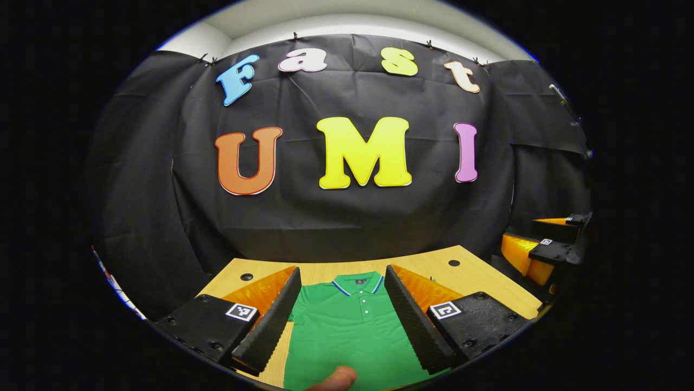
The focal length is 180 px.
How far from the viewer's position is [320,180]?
0.600 m

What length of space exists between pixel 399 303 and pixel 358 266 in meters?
0.552

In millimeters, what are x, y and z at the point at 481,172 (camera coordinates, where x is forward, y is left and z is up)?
(614, -628, 137)

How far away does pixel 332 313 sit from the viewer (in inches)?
14.64

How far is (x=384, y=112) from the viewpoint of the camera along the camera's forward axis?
57.4 centimetres

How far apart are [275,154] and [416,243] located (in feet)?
2.234

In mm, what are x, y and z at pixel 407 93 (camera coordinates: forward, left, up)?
(568, -260, 501)

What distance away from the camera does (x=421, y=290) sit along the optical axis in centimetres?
9.8

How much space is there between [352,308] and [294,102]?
2.697 feet

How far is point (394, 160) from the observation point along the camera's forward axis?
0.596 meters

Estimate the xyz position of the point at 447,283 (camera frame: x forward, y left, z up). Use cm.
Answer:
(42.9, -33.3, -31.5)

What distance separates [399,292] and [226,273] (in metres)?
0.690

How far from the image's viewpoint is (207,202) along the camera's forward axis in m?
0.560

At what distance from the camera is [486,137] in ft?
1.917

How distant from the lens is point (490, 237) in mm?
650

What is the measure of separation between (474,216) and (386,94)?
72.0cm

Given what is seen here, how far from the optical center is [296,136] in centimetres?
58.1

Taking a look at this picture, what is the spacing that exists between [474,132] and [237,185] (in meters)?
1.054
